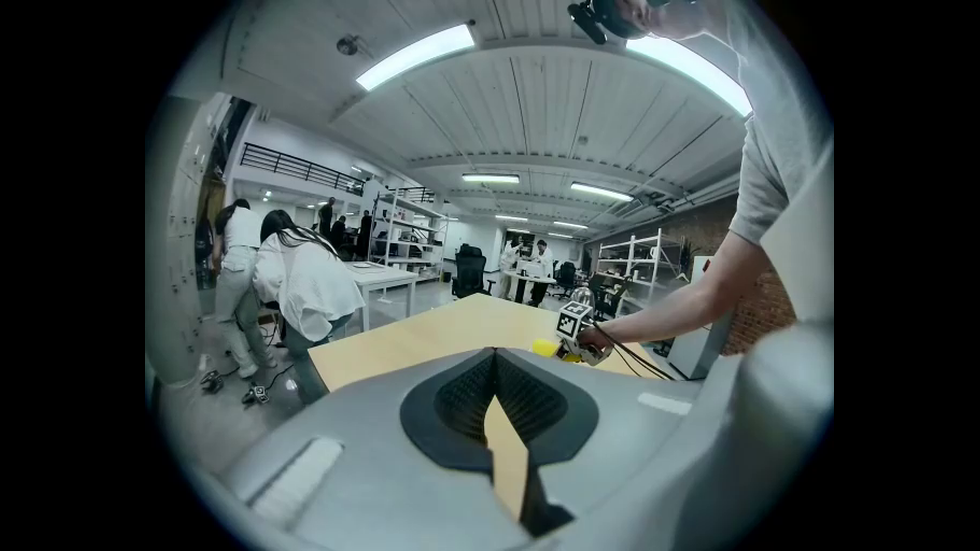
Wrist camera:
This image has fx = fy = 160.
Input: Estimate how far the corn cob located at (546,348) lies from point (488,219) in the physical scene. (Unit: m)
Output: 4.88
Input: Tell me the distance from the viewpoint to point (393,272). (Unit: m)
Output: 1.27
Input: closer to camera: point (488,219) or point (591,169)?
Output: point (591,169)
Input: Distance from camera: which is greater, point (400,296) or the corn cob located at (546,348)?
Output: point (400,296)
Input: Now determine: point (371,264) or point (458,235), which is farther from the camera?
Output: point (458,235)
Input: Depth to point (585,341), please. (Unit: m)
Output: 0.34
